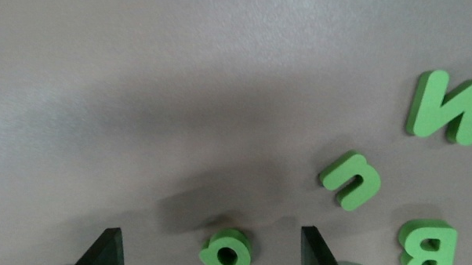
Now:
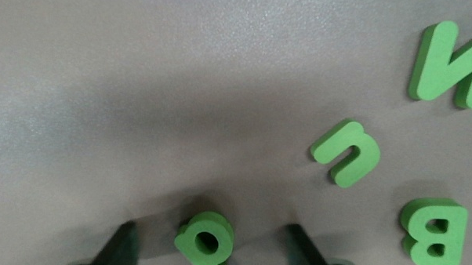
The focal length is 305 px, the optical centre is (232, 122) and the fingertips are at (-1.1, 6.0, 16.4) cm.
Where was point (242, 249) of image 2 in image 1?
[258, 261]
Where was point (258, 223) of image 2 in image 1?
[272, 238]
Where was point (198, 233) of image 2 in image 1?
[220, 248]
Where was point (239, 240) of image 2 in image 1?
[256, 253]
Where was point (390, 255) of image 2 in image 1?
out of view
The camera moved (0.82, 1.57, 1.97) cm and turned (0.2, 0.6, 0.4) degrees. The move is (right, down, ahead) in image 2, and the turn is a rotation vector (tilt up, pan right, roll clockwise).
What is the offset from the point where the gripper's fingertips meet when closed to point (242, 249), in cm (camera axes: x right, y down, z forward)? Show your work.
Same point in image 1: (258, 261)
Lens distortion: small
Without the rotation = (258, 261) rotated by (-0.2, -0.6, -0.4) degrees = (256, 262)
Shift in x = 256 − 242 = 14 px
Pixels from centre = 256 − 232 = 24 px
Depth = (focal length × move right − pixels from centre × move ahead) / shift = (305 × 0.82 − 24 × 1.97) / 14 = (250.1 − 47.28) / 14 = 202.82 / 14 = 14.5 cm
Right of the camera = (x − centre x) × depth / focal length = (242 − 232) × 14.5 / 305 = 0.5 cm
Down from the camera = (y − centre y) × depth / focal length = (249 − 122) × 14.5 / 305 = 6.0 cm
Offset = (right, down, depth) − fingertips = (0.5, 6.0, 14.5) − (-1.1, 6.0, 16.4) = (1.6, 0.0, -1.9) cm
Would the fingertips close on that exact spot? yes
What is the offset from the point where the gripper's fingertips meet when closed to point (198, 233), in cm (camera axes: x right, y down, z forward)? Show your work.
Same point in image 1: (220, 248)
Lens distortion: small
Without the rotation = (220, 248) rotated by (-0.2, -0.6, -0.4) degrees = (218, 249)
Shift in x = 218 − 198 = 20 px
Pixels from centre = 218 − 232 = -14 px
Depth = (focal length × move right − pixels from centre × move ahead) / shift = (305 × 0.82 − (-14) × 1.97) / 20 = (250.1 − (-27.58)) / 20 = 277.68 / 20 = 13.9 cm
Right of the camera = (x − centre x) × depth / focal length = (198 − 232) × 13.9 / 305 = -1.5 cm
Down from the camera = (y − centre y) × depth / focal length = (233 − 122) × 13.9 / 305 = 5.1 cm
Offset = (right, down, depth) − fingertips = (-1.5, 5.1, 13.9) − (-1.1, 6.0, 16.4) = (-0.4, -0.9, -2.5) cm
Would the fingertips close on that exact spot? maybe
